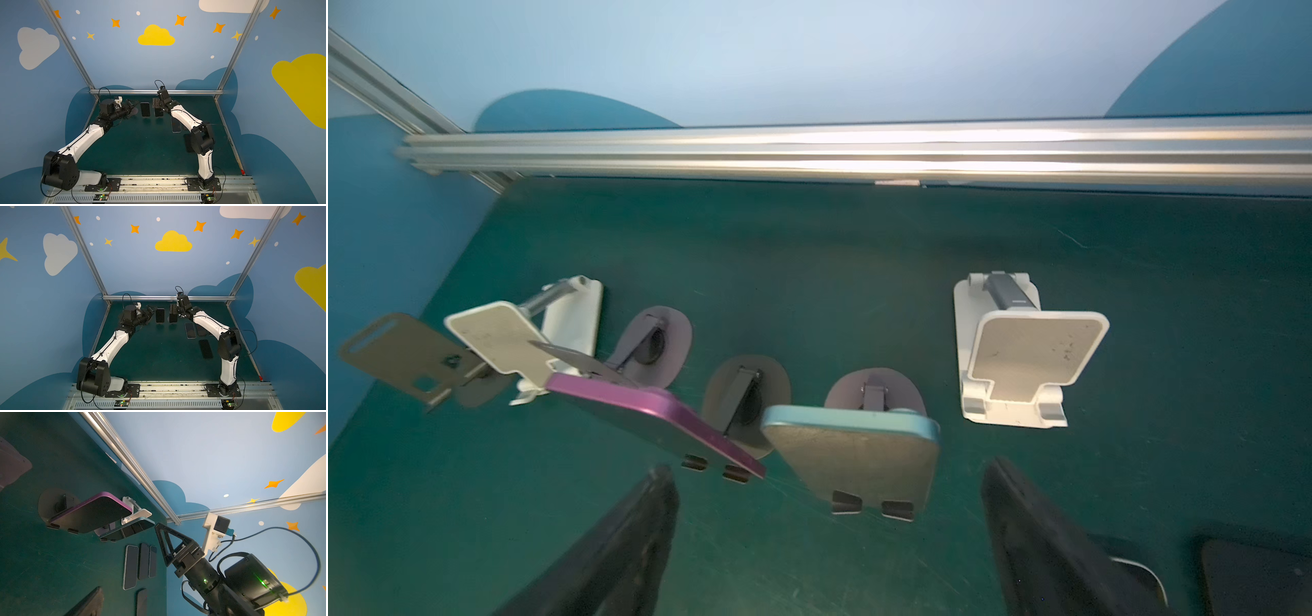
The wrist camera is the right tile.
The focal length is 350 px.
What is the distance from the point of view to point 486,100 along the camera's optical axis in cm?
41.5

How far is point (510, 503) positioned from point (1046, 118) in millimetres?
567

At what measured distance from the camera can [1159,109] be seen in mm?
266

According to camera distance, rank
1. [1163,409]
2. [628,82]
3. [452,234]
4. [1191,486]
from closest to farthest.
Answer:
[1191,486] < [1163,409] < [628,82] < [452,234]

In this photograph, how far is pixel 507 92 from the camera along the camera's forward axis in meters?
0.396

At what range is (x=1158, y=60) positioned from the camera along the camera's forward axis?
24.1 cm

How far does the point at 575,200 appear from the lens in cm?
47.4

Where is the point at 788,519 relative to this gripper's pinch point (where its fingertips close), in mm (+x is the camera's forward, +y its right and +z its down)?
(168, -25, 117)

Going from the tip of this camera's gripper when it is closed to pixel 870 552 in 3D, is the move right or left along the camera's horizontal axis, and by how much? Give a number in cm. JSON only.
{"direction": "right", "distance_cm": 3.5}

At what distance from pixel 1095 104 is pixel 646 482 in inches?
14.45

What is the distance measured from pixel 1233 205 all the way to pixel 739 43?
43.7 cm

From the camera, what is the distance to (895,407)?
0.276 meters

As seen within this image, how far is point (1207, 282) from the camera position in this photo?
10.63 inches

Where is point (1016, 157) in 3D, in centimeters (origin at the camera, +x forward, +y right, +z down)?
(26.2, 14.7, -8.9)

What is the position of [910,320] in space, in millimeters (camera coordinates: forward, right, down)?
(307, 78, 31)

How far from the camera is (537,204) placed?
488 mm

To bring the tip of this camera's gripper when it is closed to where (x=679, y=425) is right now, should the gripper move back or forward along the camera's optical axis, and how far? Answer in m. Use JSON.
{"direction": "forward", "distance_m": 0.057}

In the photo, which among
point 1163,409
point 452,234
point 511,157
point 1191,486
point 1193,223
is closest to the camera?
point 1191,486

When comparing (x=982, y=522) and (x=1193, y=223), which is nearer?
(x=982, y=522)

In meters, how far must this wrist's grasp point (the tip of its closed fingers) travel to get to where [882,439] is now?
0.044

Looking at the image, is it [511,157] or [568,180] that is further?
[568,180]

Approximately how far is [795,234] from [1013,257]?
0.696ft

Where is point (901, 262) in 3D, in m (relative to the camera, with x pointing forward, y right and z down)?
(0.333, 0.076, -0.019)

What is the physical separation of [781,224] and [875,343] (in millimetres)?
163

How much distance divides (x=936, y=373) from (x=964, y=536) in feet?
0.340

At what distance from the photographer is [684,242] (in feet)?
1.316
